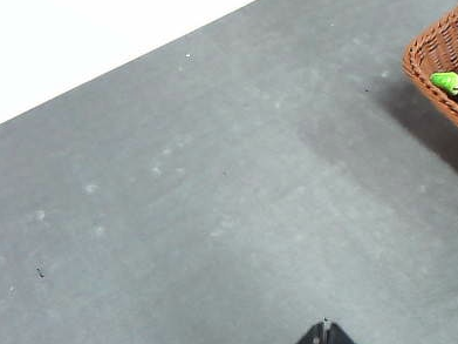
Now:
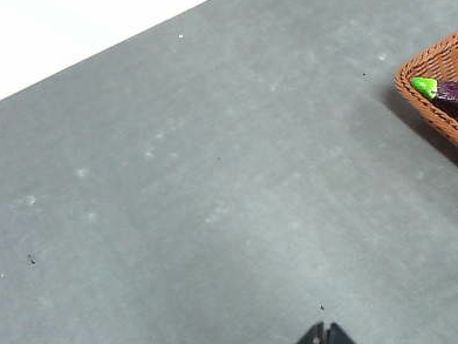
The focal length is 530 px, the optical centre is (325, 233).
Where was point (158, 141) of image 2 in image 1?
[165, 157]
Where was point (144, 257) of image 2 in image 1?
[151, 270]
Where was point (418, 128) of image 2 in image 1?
[420, 140]
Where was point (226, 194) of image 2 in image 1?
[231, 208]
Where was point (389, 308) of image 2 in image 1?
[392, 319]
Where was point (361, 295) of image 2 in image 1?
[364, 306]
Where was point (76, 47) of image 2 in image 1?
[86, 67]
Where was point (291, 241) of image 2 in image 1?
[295, 253]
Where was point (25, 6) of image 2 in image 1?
[37, 27]
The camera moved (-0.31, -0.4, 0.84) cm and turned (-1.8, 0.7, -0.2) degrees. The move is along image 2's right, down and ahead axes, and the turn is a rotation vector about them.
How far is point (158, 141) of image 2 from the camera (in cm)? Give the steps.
Match in image 1: (165, 157)
Lens distortion: small
Without the rotation = (165, 157) rotated by (1.8, -0.7, 0.2) degrees = (157, 139)
Disparity in y = 139 - 141 = -2 px, too small to triangulate
Depth by eye: about 67.0 cm
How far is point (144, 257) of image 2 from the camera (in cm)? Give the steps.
Match in image 1: (151, 270)
Lens distortion: small
Without the rotation = (151, 270) rotated by (1.8, -0.7, 0.2) degrees = (144, 253)
Disparity in y = 253 - 257 = -4 px, too small to triangulate
Depth by eye: about 57.8 cm
